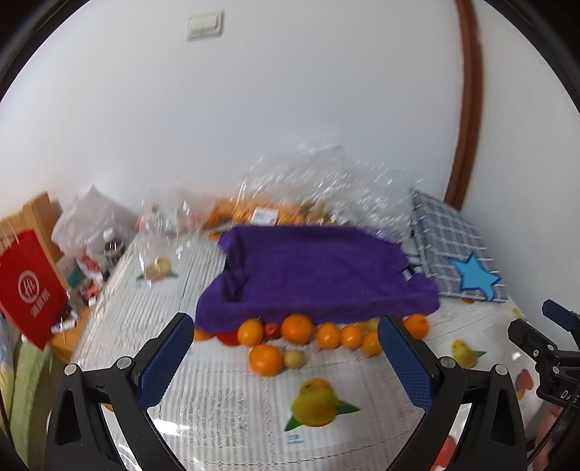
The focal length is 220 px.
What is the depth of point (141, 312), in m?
0.289
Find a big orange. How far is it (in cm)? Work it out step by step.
Pixel: (297, 329)
Edges: (282, 321), (311, 335)
Apparent span = sqrt((311 - 282)**2 + (335 - 321)**2) = 32 px
Physical span ~ 4.0 cm
Depth = focal length * physical span / apparent span = 220 * 4.0 / 32 = 27.5 cm
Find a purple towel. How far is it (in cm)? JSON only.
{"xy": [341, 275], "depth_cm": 38.4}
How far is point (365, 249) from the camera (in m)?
0.449
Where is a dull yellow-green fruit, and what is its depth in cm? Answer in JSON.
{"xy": [315, 404], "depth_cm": 20.5}
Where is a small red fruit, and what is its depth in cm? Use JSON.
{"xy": [270, 329], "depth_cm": 27.7}
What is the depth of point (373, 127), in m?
0.506
